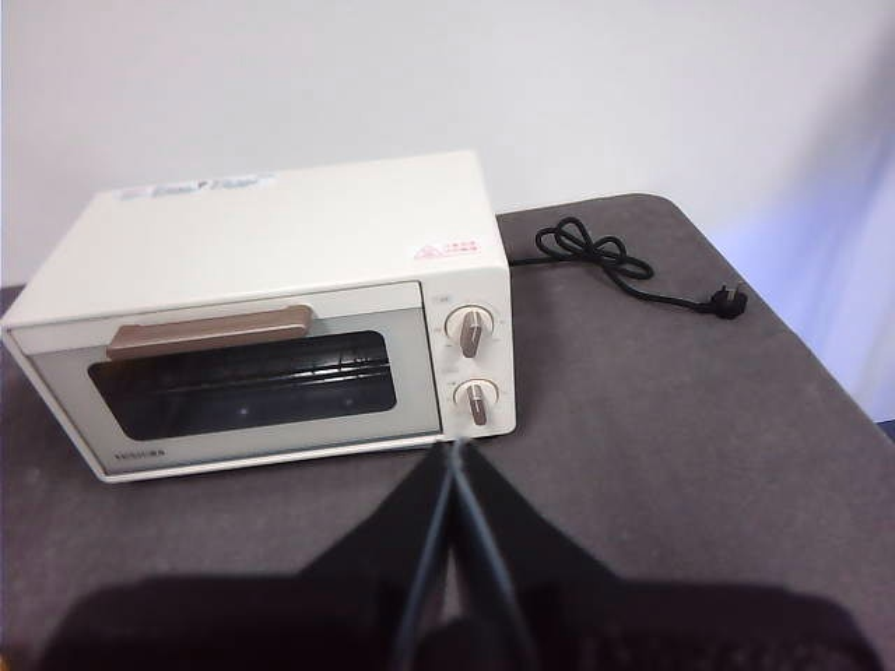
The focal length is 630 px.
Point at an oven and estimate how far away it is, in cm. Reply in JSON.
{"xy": [280, 309], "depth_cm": 44.5}
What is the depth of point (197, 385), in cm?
49.0
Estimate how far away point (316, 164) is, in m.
0.836
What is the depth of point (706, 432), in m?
0.573
